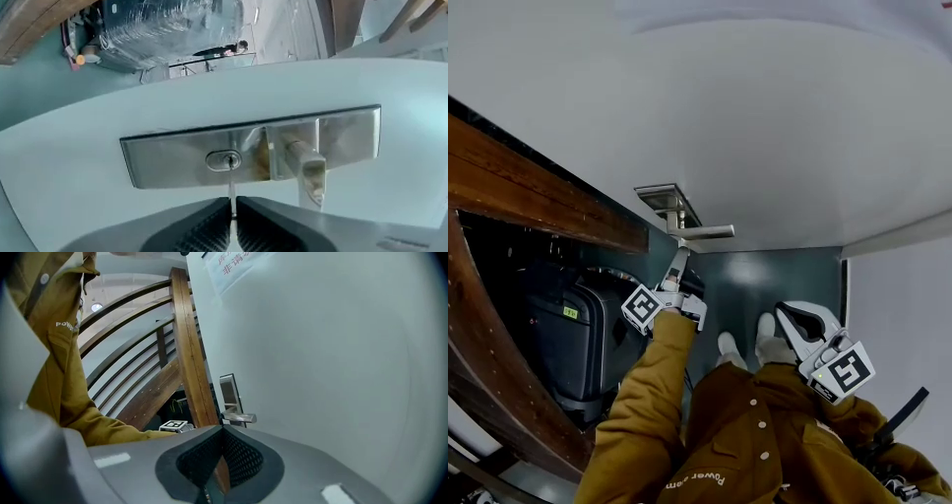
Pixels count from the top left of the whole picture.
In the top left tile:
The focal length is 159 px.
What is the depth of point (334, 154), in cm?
16.2
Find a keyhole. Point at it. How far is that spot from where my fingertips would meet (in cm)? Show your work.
Where the fingertips would meet: at (235, 195), depth ≈ 11.0 cm
Keyhole: at (224, 161), depth ≈ 16.1 cm
Ahead = object depth - fingertip depth = 16.1 - 11.0 = 5.1 cm
Right of the fingertips ≈ -0.8 cm
Down from the fingertips ≈ -1.3 cm
Total distance = √(ahead² + right² + down²) = √(5.1² + (-0.8)² + (-1.3)²) = 5.3 cm
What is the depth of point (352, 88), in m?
0.152
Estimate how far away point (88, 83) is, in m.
0.928
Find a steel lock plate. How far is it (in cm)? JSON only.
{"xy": [170, 162], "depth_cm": 16.9}
